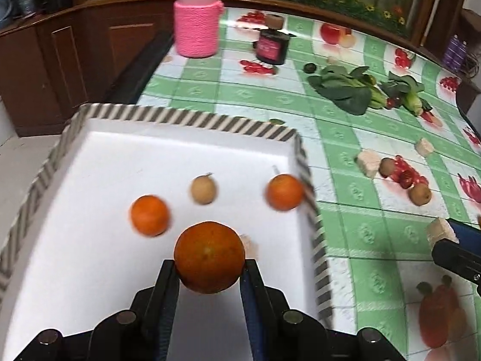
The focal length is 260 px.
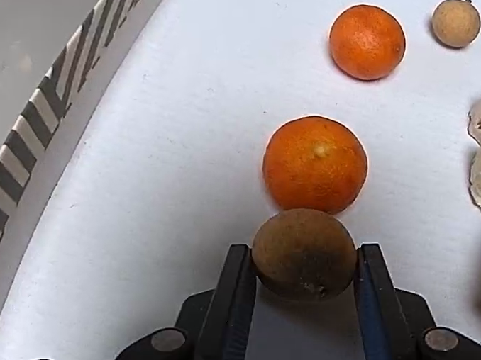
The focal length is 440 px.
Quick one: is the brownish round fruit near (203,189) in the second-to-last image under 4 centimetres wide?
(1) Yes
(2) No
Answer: 1
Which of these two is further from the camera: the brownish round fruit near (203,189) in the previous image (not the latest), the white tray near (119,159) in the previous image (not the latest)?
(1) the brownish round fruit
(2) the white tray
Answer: 2
